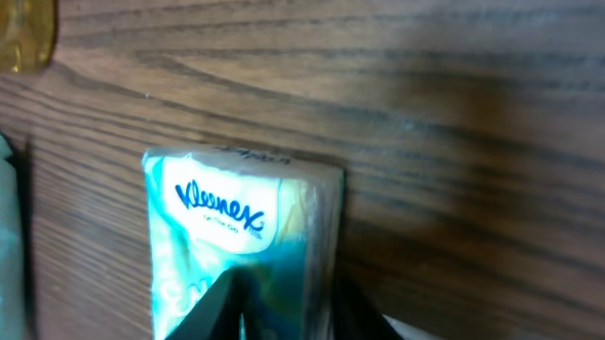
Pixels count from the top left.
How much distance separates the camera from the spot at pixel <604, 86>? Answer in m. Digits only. 0.069
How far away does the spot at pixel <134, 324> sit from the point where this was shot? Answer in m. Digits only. 0.144
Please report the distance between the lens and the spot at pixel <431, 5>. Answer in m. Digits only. 0.078
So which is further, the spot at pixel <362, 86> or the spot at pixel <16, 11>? spot at pixel <16, 11>
